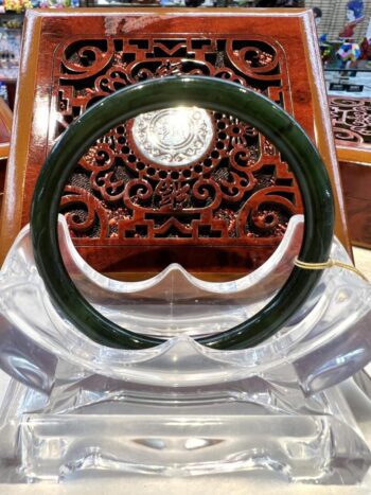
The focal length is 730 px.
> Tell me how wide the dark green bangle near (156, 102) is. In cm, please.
7.3 cm wide.
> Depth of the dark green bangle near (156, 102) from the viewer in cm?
About 17.3 cm from the camera.
